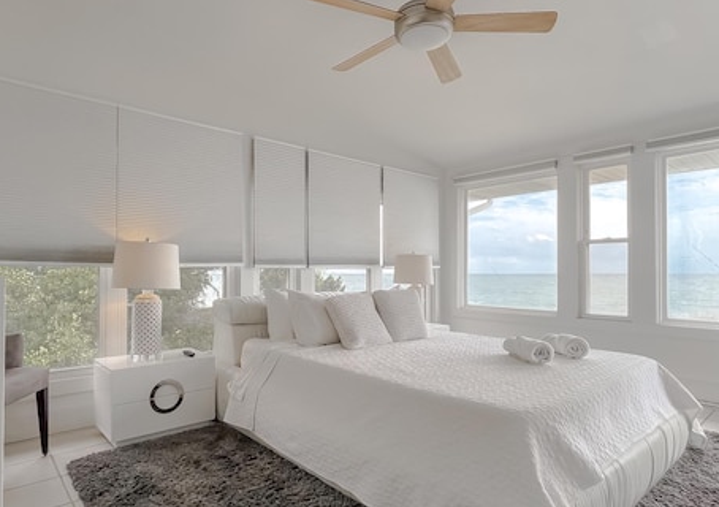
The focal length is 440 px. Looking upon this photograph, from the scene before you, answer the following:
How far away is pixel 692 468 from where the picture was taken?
242cm

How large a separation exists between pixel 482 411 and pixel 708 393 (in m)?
3.23

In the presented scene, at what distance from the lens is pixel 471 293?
5.39 m

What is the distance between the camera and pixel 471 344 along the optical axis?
2902 millimetres

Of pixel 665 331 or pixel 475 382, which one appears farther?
pixel 665 331

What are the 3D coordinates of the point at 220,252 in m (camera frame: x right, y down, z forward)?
(-1.14, 0.00, 3.55)

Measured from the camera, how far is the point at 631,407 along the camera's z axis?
6.76ft

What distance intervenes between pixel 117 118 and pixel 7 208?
37.0 inches

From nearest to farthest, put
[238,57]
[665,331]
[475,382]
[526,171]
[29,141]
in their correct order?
1. [475,382]
2. [29,141]
3. [238,57]
4. [665,331]
5. [526,171]

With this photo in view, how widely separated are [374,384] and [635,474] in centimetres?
114

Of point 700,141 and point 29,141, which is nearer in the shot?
point 29,141

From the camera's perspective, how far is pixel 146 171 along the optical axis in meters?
3.20

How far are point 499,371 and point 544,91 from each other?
265cm

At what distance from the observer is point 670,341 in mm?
3887

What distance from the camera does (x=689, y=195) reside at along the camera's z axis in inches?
155

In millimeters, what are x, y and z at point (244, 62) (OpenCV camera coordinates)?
(-871, -1422, 3364)

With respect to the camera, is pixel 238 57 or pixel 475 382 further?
pixel 238 57

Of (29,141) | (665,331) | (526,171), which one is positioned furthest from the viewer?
(526,171)

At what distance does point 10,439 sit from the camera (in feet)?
8.48

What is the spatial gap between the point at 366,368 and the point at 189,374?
1.38m

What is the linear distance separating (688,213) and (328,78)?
326cm

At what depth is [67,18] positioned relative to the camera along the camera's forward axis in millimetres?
2780

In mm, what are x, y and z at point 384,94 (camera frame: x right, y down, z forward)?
(206, -1384, 3976)
